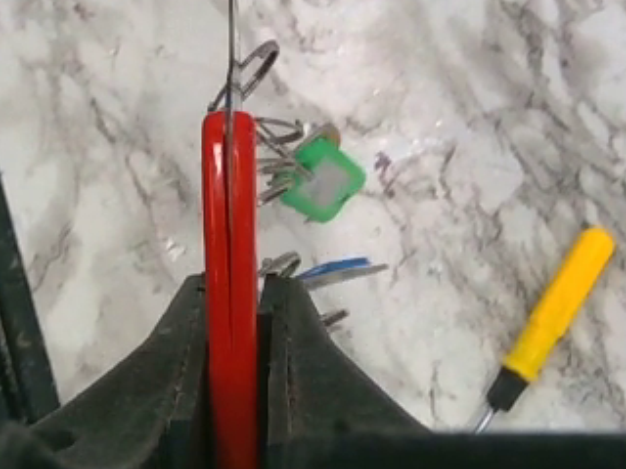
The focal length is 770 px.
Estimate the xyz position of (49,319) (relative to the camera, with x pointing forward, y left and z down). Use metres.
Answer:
(0.424, 0.146, 0.047)

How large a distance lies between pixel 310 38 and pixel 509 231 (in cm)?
15.1

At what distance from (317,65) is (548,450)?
0.401m

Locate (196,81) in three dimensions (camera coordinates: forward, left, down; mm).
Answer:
(429, 66, -87)

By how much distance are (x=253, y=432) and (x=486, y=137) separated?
33.2 cm

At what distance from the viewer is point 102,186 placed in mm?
429

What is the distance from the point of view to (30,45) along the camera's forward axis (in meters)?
0.446

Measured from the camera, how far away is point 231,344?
0.097 m

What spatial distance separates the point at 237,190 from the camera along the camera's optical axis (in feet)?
0.321

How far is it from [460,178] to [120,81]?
200 millimetres

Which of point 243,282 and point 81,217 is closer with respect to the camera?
point 243,282

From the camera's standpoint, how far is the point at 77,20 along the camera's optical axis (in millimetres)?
444

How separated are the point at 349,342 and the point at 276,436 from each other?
329 mm

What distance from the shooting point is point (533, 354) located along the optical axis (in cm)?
37.3

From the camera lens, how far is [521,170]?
0.399 m

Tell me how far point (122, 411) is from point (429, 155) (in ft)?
1.115

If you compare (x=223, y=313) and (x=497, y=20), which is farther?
(x=497, y=20)

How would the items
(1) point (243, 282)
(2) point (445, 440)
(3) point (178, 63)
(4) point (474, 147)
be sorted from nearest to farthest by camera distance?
1. (2) point (445, 440)
2. (1) point (243, 282)
3. (4) point (474, 147)
4. (3) point (178, 63)

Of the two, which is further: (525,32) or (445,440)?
(525,32)

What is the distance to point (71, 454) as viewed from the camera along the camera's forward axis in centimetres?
6.8

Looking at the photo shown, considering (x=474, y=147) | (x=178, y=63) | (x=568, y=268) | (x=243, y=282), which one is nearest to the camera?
(x=243, y=282)

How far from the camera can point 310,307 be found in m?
0.123

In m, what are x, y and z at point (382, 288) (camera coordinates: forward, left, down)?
(0.402, -0.036, 0.028)
